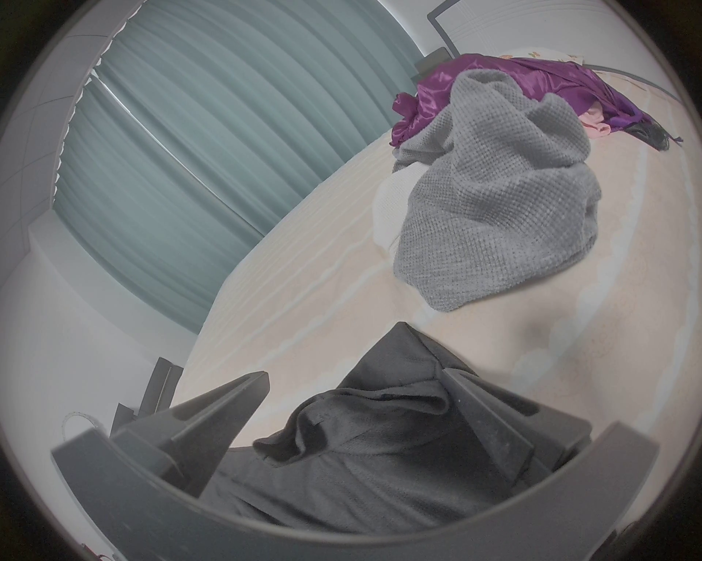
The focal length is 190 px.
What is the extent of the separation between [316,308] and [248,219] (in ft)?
4.27

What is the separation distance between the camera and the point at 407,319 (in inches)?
5.59

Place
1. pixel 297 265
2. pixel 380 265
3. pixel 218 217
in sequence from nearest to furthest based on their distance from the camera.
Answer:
pixel 380 265 → pixel 297 265 → pixel 218 217

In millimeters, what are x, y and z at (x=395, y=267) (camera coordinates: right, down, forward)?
(40, -12, 165)

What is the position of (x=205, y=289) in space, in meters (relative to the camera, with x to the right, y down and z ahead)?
(-1.369, 0.084, 1.516)

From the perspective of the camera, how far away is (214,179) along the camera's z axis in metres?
1.00

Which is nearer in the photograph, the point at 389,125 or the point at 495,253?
the point at 495,253

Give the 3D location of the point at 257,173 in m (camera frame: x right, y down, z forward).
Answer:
(-0.603, -0.700, 1.057)

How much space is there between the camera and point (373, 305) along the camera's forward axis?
0.17 metres

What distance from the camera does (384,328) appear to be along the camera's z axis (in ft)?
0.50

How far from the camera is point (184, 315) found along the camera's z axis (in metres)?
1.66

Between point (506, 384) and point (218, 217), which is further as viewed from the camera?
point (218, 217)

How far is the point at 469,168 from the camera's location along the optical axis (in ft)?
0.31

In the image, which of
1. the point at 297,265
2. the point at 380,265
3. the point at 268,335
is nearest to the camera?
the point at 380,265

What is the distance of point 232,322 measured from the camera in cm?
45.1

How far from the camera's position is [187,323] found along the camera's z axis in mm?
1734

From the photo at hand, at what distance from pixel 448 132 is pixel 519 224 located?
0.350 feet

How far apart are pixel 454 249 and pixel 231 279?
1125 millimetres

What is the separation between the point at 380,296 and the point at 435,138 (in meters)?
0.16

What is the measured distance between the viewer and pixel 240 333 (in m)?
0.36

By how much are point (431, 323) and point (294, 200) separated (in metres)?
1.31

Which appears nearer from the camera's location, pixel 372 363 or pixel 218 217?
pixel 372 363

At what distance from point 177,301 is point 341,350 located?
225.9 centimetres
